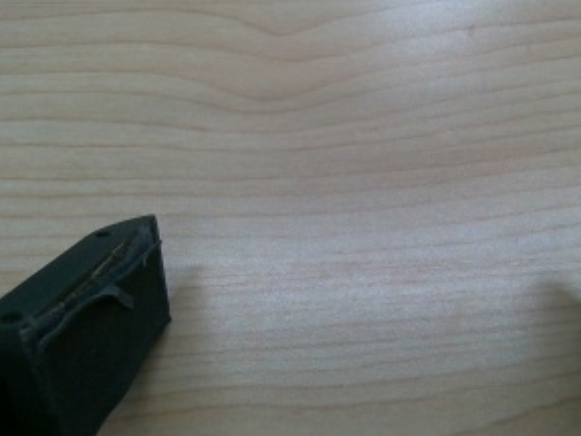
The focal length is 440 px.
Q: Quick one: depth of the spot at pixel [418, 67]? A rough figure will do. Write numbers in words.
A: thirteen centimetres
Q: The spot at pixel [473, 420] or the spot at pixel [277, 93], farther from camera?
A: the spot at pixel [277, 93]
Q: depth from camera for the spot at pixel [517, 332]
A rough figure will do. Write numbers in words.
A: nine centimetres
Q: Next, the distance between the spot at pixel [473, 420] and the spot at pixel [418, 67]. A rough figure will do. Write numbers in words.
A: ten centimetres
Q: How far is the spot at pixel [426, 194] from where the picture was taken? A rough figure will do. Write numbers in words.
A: eleven centimetres
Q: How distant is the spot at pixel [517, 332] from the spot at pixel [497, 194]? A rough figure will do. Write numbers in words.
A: three centimetres
